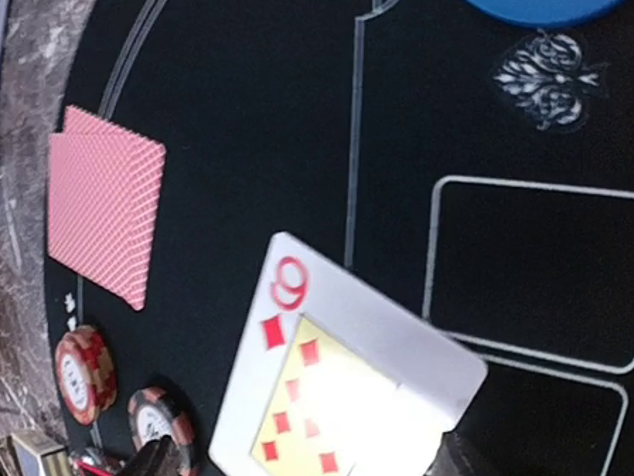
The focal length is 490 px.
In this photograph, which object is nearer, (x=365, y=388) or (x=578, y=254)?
(x=578, y=254)

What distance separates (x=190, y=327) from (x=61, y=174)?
117 mm

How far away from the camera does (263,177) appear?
0.127m

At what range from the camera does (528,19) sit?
0.078m

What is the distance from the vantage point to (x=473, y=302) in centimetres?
9.5

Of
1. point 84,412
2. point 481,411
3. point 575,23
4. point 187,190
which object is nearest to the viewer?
point 575,23

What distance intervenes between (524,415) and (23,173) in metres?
0.289

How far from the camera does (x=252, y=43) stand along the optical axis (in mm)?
126

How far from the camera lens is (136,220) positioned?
16.9 cm

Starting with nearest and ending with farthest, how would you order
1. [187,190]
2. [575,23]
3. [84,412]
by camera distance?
[575,23] → [187,190] → [84,412]

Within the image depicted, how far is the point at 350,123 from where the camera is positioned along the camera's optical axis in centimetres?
10.9

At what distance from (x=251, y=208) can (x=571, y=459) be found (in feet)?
0.329

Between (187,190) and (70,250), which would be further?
(70,250)

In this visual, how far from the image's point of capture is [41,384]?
273 millimetres

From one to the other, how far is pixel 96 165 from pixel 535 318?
0.173 meters

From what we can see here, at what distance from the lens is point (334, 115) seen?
0.111m

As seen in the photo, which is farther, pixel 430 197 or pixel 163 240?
pixel 163 240

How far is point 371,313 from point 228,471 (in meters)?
0.085

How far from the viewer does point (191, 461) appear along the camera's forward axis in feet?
0.509

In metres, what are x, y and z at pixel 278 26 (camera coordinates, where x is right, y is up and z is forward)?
(-0.010, 0.056, 0.119)

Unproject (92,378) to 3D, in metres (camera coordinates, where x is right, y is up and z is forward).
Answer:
(-0.094, -0.060, 0.184)

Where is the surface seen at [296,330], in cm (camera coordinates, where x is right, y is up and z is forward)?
(-0.5, -2.4, 12.5)
